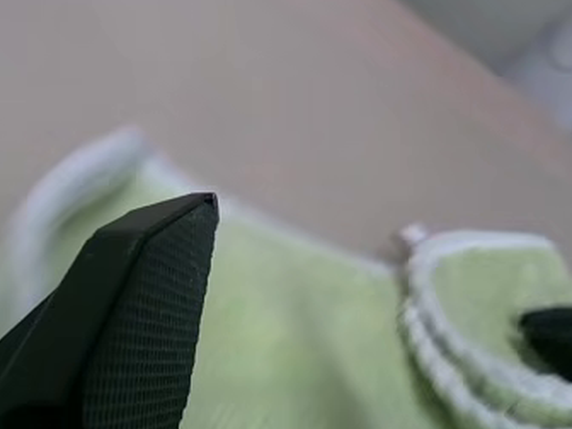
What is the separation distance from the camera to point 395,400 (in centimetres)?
21.3

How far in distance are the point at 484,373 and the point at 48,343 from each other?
0.625 ft

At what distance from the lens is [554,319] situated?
0.280 meters

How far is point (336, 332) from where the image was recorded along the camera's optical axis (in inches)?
8.64

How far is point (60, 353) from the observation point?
6.4 centimetres

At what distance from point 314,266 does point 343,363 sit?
1.64 inches

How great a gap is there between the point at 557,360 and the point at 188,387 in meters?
0.219

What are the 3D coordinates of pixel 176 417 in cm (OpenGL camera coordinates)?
(-1.4, -2.6, -9.0)

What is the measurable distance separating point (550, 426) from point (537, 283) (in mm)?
109

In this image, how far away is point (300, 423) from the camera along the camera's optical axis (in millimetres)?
176

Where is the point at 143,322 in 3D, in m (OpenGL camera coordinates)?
(-0.015, -0.012, -0.076)

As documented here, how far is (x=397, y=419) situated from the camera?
206mm

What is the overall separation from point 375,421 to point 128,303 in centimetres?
14.2

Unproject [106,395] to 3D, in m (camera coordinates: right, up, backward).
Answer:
(-0.017, -0.017, -0.067)

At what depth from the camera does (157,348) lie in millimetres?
81

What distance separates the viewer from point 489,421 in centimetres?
21.4

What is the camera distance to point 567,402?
226 mm

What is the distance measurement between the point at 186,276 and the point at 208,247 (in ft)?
0.041
